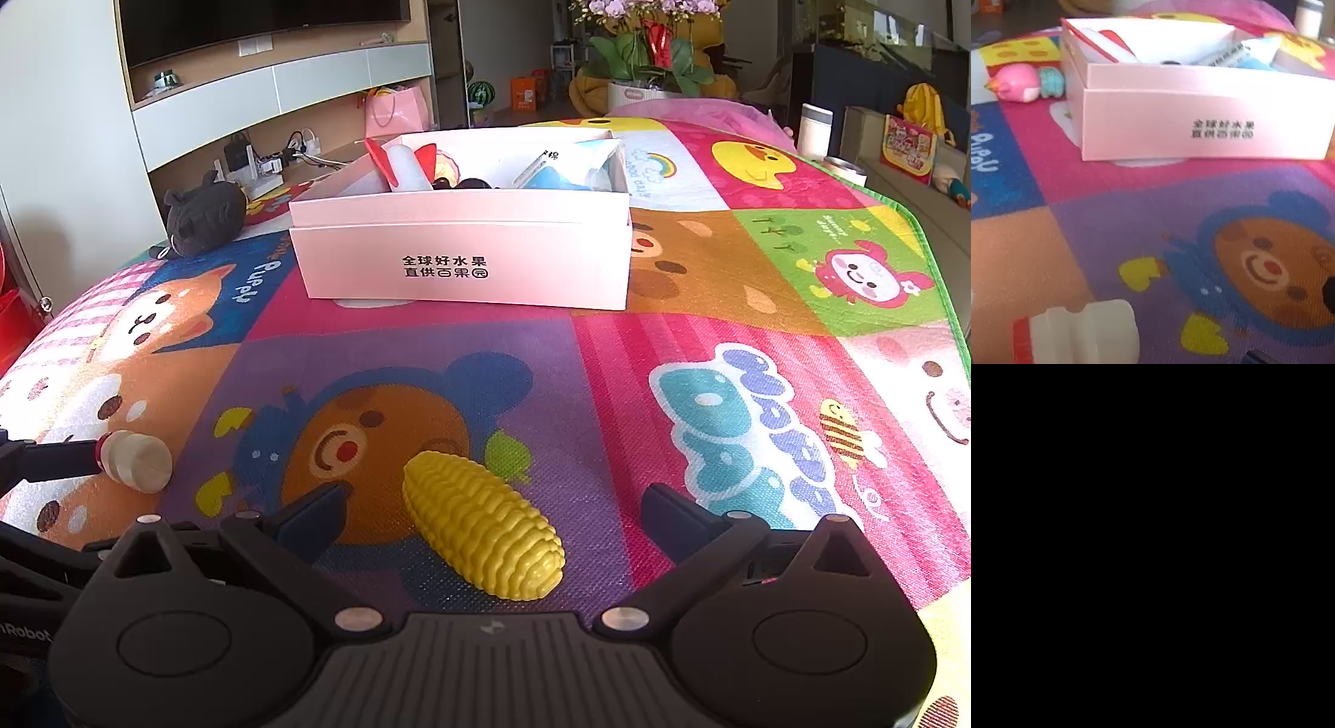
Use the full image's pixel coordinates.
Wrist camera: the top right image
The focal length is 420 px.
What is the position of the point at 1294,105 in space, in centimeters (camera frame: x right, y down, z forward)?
(10.9, -6.1, 30.6)

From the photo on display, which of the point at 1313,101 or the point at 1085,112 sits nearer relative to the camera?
the point at 1085,112

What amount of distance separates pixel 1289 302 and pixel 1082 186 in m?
0.143

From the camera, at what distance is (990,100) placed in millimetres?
383

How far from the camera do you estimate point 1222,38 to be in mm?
470

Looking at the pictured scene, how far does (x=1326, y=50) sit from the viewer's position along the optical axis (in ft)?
2.230

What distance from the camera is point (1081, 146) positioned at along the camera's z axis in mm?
294

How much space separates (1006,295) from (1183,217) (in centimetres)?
11.2

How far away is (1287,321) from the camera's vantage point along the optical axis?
0.182 metres

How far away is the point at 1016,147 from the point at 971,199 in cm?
7.3

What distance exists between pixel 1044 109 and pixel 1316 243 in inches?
10.09

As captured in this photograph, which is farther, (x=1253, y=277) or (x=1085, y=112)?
(x=1085, y=112)

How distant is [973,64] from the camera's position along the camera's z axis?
1.501 feet

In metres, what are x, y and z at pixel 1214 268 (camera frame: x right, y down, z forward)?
(0.032, 0.043, 0.209)

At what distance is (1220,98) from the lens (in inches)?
11.33

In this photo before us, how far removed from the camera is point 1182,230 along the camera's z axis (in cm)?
23.2

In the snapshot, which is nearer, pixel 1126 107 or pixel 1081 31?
pixel 1126 107
